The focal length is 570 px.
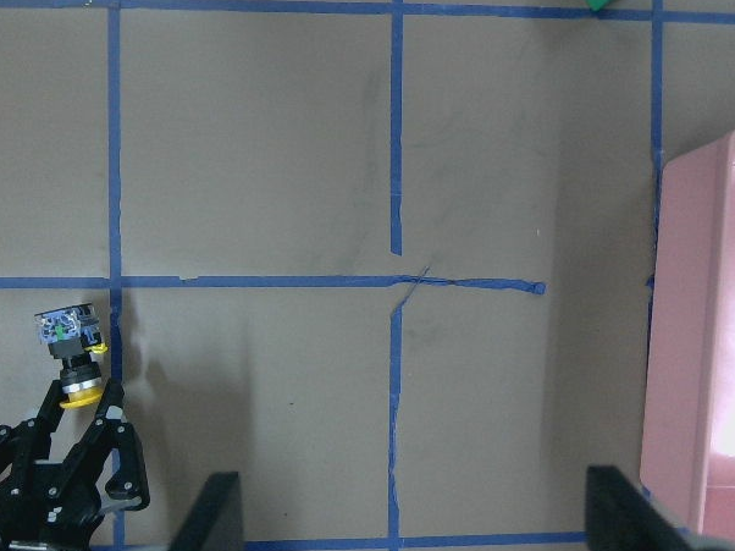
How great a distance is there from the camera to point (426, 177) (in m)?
0.499

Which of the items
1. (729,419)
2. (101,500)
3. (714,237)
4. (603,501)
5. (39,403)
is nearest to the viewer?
(603,501)

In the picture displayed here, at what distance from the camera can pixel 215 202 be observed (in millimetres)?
489

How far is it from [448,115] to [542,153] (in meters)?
0.090

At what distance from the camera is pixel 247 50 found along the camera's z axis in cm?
48.6

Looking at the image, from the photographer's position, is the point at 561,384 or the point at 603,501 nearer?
the point at 603,501

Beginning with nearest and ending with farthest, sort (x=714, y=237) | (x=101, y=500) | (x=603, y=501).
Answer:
(x=603, y=501), (x=101, y=500), (x=714, y=237)

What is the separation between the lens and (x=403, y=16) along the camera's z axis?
49.2cm

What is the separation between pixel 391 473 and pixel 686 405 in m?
0.251

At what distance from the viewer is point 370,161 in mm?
496

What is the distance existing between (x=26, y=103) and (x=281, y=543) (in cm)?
43.9

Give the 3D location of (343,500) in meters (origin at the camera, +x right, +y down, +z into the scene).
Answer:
(-0.021, 0.201, 0.506)

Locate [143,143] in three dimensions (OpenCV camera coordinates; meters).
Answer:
(-0.191, -0.113, 0.484)

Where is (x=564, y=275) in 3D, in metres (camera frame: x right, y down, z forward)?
(0.177, 0.000, 0.510)

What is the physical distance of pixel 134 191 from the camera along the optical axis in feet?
1.591

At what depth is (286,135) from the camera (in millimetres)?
490

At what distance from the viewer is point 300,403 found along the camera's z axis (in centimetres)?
50.1

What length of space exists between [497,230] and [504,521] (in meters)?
0.264

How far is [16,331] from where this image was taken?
48.4 centimetres

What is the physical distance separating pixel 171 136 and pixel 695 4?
0.478 m

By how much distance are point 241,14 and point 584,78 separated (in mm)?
305

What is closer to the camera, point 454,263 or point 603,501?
point 603,501

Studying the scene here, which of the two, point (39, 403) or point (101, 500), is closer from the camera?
point (101, 500)
